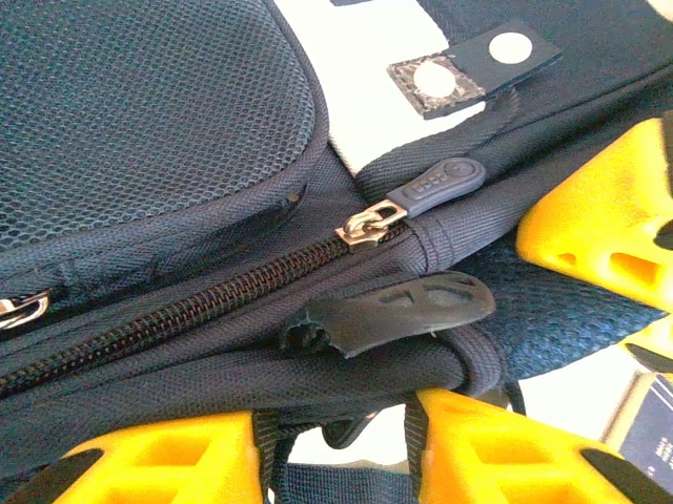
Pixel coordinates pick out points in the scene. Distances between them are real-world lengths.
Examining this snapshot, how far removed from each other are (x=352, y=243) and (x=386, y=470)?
0.303ft

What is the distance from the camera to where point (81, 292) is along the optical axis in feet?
0.30

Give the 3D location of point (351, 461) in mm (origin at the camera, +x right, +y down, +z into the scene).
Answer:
(6, 74, 147)

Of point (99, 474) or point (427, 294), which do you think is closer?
point (99, 474)

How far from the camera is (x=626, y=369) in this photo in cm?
19.5

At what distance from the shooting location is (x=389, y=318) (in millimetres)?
76

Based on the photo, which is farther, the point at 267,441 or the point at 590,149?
the point at 590,149

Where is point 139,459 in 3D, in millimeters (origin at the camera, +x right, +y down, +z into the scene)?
(-30, 31, 63)

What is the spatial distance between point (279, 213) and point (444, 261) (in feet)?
0.15

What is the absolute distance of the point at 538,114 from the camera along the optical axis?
0.14 metres

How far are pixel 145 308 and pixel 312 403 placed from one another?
0.04 m

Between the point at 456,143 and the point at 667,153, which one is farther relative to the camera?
the point at 456,143

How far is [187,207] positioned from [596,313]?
94 mm

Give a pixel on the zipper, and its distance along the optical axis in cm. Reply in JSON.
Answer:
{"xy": [190, 316], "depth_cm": 8.5}

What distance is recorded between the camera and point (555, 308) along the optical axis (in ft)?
0.31

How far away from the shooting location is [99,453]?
0.206ft

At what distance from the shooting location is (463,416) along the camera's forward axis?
0.07 m

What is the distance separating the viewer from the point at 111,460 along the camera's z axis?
0.200 ft
